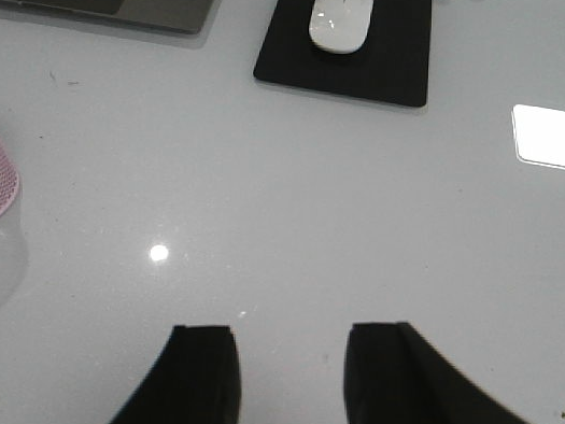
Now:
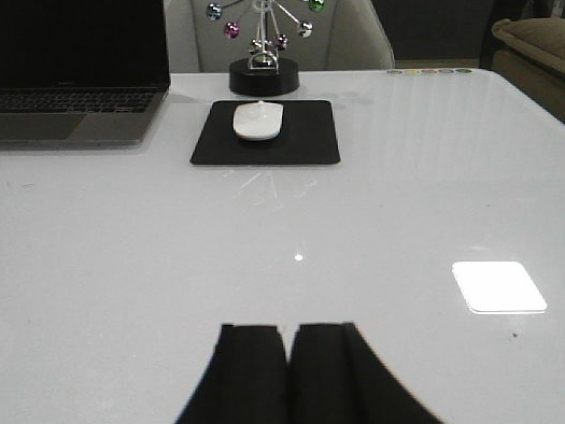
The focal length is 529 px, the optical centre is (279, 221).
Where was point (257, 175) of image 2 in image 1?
[328, 110]
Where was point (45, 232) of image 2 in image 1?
[91, 165]
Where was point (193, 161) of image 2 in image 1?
[256, 75]
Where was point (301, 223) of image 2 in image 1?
[368, 199]
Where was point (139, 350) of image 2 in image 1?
hidden
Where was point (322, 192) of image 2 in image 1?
[398, 151]
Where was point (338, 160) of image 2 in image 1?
[424, 102]
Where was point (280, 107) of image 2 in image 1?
out of view
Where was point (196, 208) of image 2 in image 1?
[254, 154]
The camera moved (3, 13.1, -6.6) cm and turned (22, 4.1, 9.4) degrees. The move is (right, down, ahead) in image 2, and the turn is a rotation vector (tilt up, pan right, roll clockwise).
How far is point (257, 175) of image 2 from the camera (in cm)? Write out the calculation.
Match in image 1: (328, 110)
Lens distortion: small
Without the rotation = (328, 110) rotated by (-22, -4.1, -9.4) degrees = (288, 312)
Disparity in y = 312 - 175 = 137 px
Pixels from centre = 312 - 221 = 91 px
Depth = (focal length * move down - pixels from centre * move ahead) / disparity = (529 * 13.1 - 91 * (-6.6)) / 137 = (6929.9 - (-600.6)) / 137 = 7530.5 / 137 = 55.0 cm
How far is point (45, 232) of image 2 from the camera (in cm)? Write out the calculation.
Match in image 1: (91, 165)
Lens distortion: small
Without the rotation = (91, 165) rotated by (-22, -4.1, -9.4) degrees = (47, 411)
Disparity in y = 411 - 232 = 179 px
Pixels from centre = 411 - 221 = 190 px
Depth = (focal length * move down - pixels from centre * move ahead) / disparity = (529 * 13.1 - 190 * (-6.6)) / 179 = (6929.9 - (-1254)) / 179 = 8183.9 / 179 = 45.7 cm
